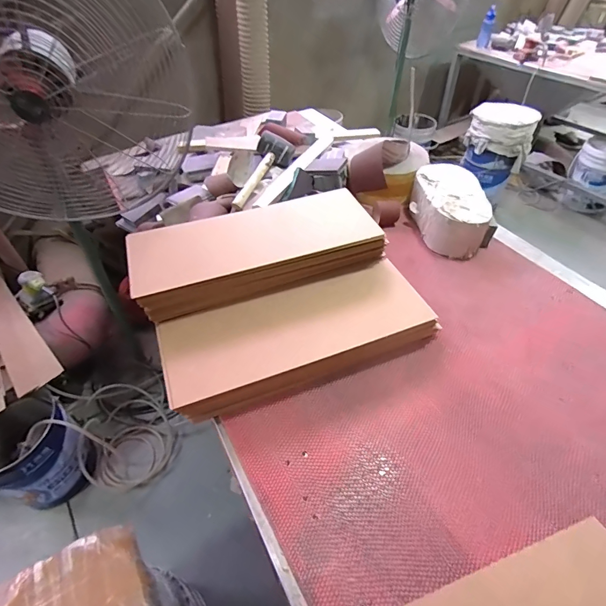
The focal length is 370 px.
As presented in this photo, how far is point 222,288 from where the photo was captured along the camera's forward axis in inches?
29.66

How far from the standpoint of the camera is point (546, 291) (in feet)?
2.918

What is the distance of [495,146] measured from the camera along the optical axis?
188.5cm

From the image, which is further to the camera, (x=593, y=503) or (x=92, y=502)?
(x=92, y=502)

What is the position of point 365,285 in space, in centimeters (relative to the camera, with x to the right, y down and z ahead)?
(13.9, -4.0, 83.7)

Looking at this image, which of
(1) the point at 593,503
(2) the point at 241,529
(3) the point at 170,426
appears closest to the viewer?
(1) the point at 593,503

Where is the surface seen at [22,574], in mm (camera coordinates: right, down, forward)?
(-533, 515, 706)

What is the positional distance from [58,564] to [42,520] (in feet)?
2.250

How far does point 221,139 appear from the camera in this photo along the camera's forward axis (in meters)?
1.293

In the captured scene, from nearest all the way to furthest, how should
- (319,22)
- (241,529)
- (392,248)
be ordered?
(392,248) < (241,529) < (319,22)

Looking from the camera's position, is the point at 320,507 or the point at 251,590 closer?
the point at 320,507

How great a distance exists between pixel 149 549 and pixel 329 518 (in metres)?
0.899

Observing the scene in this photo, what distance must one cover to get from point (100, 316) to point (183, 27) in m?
1.253

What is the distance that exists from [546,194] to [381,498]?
240.1 centimetres

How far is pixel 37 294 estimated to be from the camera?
1.332m

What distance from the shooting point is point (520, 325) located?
0.824 m

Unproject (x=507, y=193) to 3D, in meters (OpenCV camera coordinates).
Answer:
(1.282, -0.685, 2.339)

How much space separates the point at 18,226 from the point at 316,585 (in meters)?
2.034

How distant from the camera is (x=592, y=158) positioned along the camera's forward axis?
201.8 cm

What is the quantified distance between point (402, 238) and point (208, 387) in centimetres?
67.7

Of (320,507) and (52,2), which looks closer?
(320,507)

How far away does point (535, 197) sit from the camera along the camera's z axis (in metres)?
2.315

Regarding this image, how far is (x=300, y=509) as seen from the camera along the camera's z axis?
599mm
